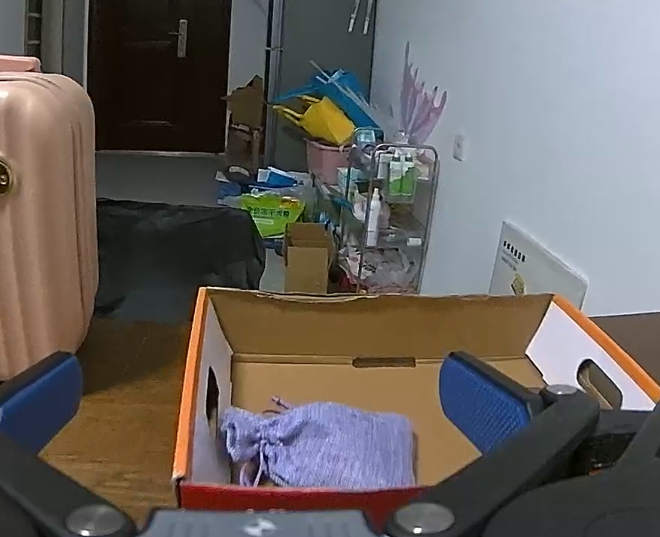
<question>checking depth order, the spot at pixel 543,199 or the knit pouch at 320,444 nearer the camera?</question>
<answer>That's the knit pouch at 320,444.</answer>
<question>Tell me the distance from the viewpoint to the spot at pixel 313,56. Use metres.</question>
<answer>2.81m from the camera.</answer>
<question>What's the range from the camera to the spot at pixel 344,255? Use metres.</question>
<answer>About 2.27m from the camera.</answer>
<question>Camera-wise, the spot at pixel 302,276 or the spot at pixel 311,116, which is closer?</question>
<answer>The nearer one is the spot at pixel 302,276.</answer>
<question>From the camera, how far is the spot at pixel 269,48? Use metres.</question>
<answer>I'd say 2.77m.</answer>
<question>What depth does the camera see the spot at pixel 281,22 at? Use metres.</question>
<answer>I'd estimate 2.70m.</answer>
